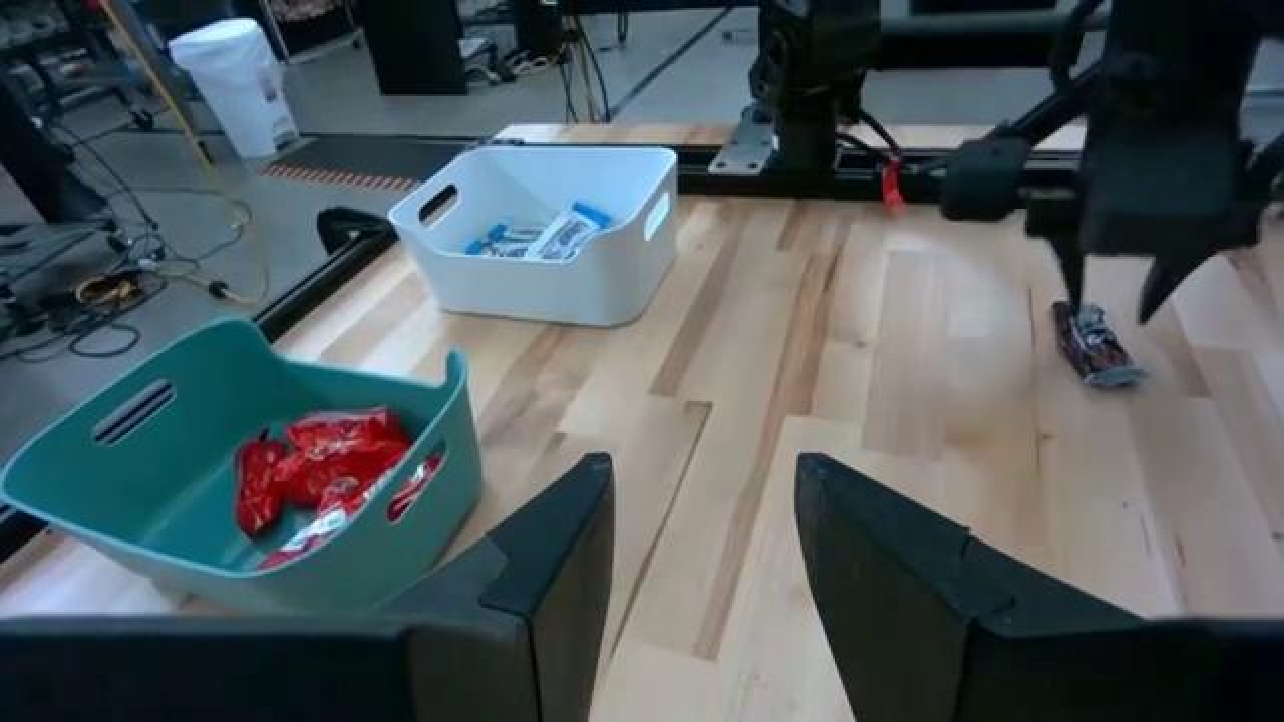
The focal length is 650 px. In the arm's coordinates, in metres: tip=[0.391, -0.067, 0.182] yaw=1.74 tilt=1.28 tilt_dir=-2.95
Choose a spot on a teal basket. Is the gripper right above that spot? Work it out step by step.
Teal basket: at (123, 474)
Spot straight below the gripper: below the image
Gap right in the image ≈ -0.310 m
Gap up in the image ≈ 0.170 m
Image right, in the arm's axes = (cos(yaw), sin(yaw)) = (cos(1.74), sin(1.74)) = (-0.168, 0.986)
Image up, in the arm's axes = (-sin(yaw), cos(yaw)) = (-0.986, -0.168)
Move = gap right * image right + gap up * image up = -0.310 * (-0.168, 0.986) + 0.170 * (-0.986, -0.168) = (-0.116, -0.334) m
Goal = tip + move = (0.391, -0.067) + (-0.116, -0.334) = (0.275, -0.401) m
Length of the move = sqrt((-0.116)^2 + (-0.334)^2) = 0.354 m
Lined up (within 0.02 m)? 0.354 >= 0.02, so no
